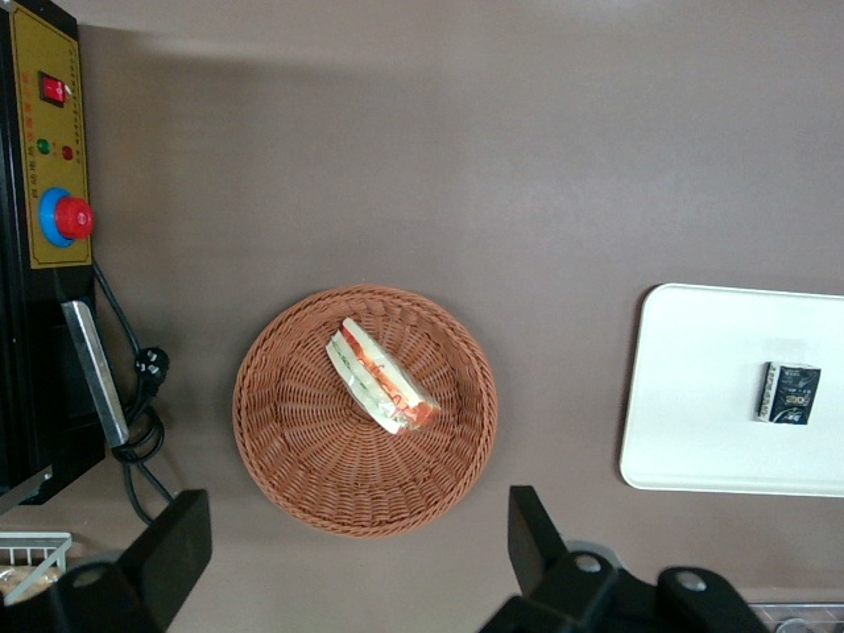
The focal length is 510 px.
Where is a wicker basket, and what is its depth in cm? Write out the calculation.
Location: (284, 449)
Endpoints: (232, 410), (496, 410)
Size in the image = 496 − 232 = 264 px
True size ≈ 29.0 cm
Depth = focal length × true size / size in the image = 510 × 29.0 / 264 = 56.0 cm
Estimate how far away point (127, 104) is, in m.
0.55
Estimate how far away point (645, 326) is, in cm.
62.8
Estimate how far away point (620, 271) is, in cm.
61.8
